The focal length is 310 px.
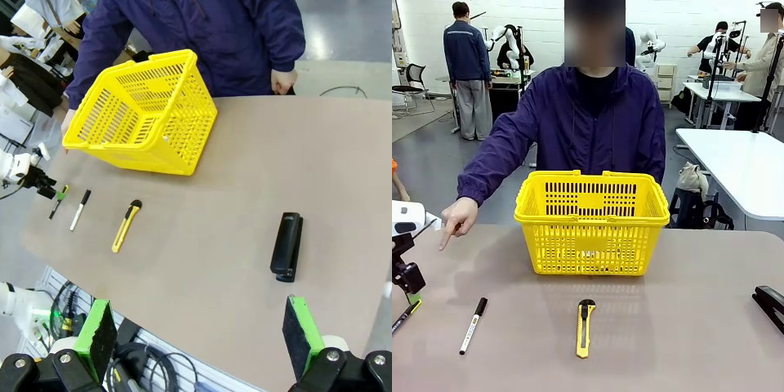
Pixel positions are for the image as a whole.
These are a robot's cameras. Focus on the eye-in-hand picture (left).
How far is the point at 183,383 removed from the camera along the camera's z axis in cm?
67.5

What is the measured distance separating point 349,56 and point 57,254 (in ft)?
6.46

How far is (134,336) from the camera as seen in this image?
31.34 inches

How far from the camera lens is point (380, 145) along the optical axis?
522 millimetres

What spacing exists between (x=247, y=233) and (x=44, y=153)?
0.68 m

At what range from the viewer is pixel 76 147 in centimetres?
72.3

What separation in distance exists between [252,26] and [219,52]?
0.12 m

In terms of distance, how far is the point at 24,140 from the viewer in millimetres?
3891

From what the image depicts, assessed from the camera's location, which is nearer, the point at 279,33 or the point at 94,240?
the point at 279,33

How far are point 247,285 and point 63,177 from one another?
808 mm

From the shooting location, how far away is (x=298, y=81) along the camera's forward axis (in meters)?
1.85

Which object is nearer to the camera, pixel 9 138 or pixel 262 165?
pixel 262 165

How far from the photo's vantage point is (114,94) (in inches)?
33.70

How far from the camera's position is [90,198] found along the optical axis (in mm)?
921

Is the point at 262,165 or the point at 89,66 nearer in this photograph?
the point at 262,165

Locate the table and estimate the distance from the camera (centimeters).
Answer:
(221, 165), 70.4 centimeters

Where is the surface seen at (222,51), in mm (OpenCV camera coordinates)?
(75, -404, 812)

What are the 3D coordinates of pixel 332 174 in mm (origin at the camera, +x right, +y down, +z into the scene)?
(258, -42, 554)
